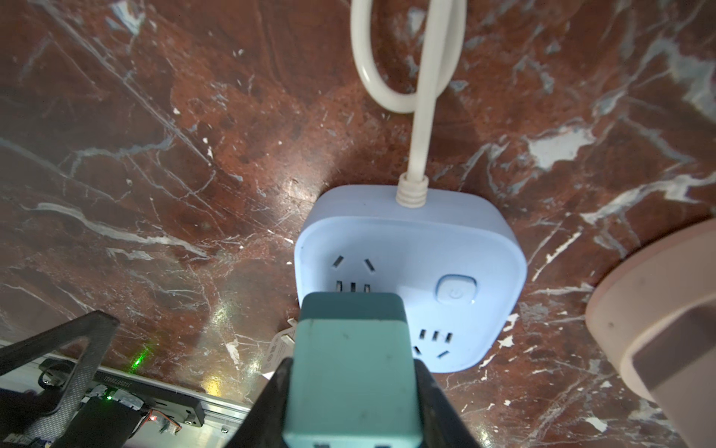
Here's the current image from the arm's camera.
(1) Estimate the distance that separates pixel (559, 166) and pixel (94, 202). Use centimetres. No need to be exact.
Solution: 25 centimetres
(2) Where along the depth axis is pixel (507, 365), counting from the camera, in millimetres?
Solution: Its depth is about 182 millimetres.
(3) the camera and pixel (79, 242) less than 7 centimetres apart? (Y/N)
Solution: N
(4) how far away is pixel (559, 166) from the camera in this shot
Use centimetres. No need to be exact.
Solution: About 10 centimetres from the camera.
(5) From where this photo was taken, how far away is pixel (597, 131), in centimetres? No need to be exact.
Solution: Around 9 centimetres.
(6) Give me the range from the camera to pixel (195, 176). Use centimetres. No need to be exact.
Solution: Pixel (195, 176) sits about 13 centimetres away.
